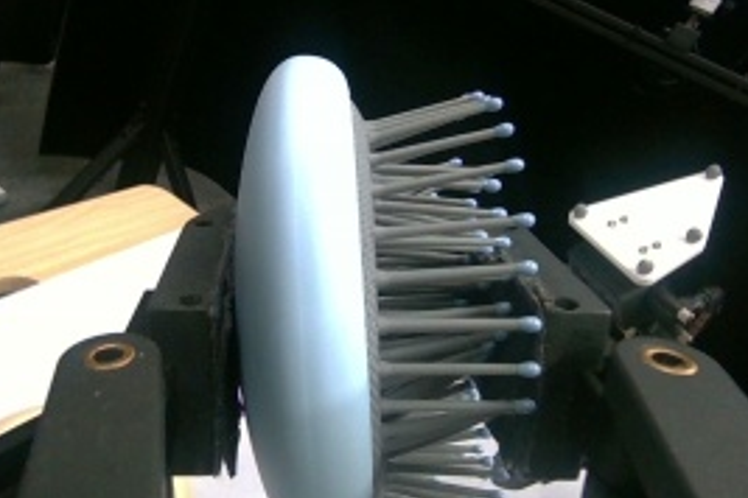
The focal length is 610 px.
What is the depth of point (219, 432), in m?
0.081
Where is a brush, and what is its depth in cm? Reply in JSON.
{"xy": [359, 443], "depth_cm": 7.5}
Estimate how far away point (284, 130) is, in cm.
8.3
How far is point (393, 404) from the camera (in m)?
0.081
